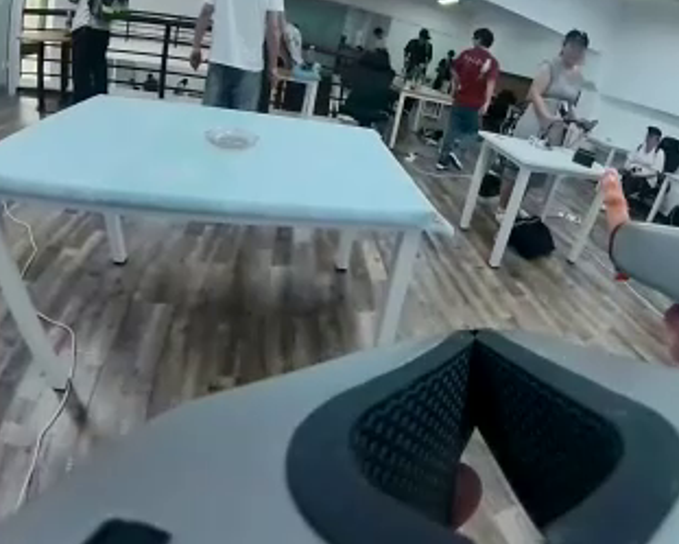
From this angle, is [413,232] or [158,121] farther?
[158,121]

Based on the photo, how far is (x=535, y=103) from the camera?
178.1cm

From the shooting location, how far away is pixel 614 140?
340.2 centimetres

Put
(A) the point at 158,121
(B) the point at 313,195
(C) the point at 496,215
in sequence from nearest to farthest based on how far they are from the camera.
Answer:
(B) the point at 313,195, (A) the point at 158,121, (C) the point at 496,215

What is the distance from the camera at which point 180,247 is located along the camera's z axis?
176.7cm

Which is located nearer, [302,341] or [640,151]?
[302,341]

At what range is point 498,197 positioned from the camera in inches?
102.84

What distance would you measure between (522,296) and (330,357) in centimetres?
109.1

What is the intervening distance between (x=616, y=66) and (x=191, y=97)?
591.3 centimetres

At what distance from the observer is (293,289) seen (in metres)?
1.633

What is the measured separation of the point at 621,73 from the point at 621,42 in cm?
52.9

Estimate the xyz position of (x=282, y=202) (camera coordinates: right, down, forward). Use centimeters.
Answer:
(-12.6, -14.7, 73.9)

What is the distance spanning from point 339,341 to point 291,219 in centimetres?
77.7

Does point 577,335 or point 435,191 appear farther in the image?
point 435,191

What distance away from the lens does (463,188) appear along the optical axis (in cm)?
293.8

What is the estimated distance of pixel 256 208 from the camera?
2.369ft

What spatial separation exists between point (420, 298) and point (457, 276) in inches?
12.59

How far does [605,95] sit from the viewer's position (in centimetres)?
335.2

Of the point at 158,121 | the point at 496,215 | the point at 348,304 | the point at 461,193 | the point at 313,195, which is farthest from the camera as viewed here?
the point at 461,193

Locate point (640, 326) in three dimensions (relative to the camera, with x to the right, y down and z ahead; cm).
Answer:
(167.8, 44.6, 144.0)

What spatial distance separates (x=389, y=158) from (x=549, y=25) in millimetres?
4208

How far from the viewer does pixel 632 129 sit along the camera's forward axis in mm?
3074

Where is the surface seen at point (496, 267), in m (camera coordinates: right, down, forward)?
(0.938, 0.006, 1.880)
